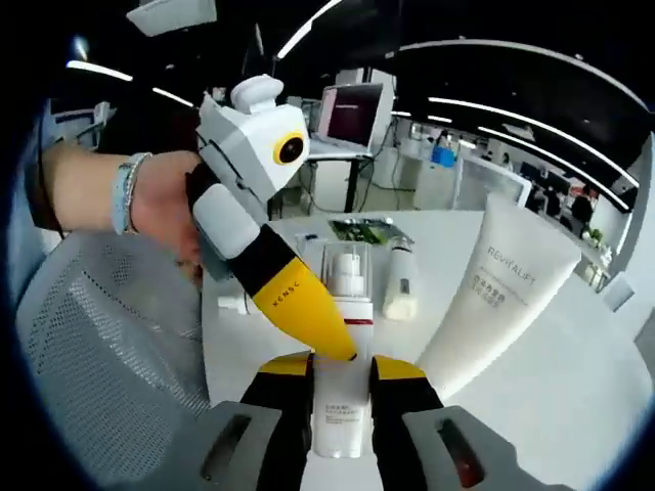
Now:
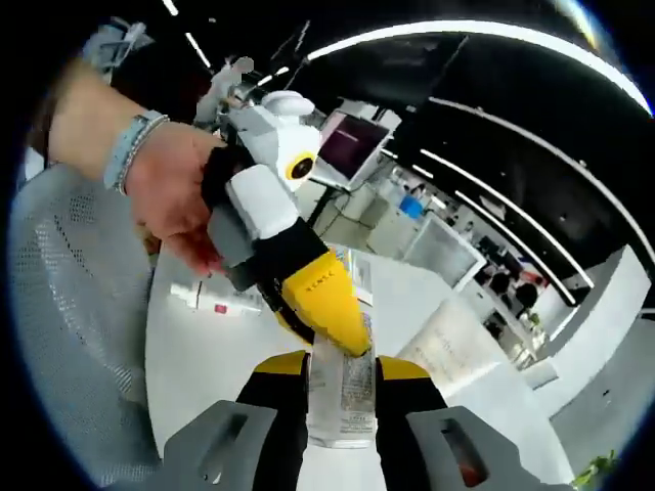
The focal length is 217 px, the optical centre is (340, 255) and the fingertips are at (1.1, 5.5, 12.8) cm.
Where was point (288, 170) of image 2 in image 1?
[275, 155]
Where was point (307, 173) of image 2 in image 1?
[300, 154]
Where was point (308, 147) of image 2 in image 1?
[291, 127]
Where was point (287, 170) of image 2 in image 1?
[274, 155]
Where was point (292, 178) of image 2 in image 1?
[282, 163]
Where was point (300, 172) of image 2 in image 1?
[291, 154]
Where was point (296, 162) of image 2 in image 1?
[281, 144]
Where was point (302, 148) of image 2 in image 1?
[284, 130]
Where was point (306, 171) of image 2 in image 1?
[298, 152]
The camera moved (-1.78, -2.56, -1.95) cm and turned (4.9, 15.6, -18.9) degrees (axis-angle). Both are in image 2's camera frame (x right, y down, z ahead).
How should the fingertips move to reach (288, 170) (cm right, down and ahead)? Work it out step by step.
In image 1: (275, 155)
Lens distortion: too large to triangulate
Estimated depth ≈ 14.8 cm
Right of the camera ≈ -3.9 cm
Down from the camera ≈ -6.3 cm
From the fingertips = (right, down, depth) − fingertips = (-3.9, -6.3, 14.8) − (1.1, 5.5, 12.8) = (-5.0, -11.8, 2.0) cm
Would the fingertips close on that exact spot? no
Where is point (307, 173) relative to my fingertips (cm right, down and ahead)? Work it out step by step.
In image 1: (300, 154)
Lens distortion: too large to triangulate
Estimated depth ≈ 16.7 cm
Right of the camera ≈ -2.7 cm
Down from the camera ≈ -6.8 cm
From the fingertips = (right, down, depth) − fingertips = (-2.7, -6.8, 16.7) − (1.1, 5.5, 12.8) = (-3.8, -12.3, 3.9) cm
Would the fingertips close on that exact spot? no
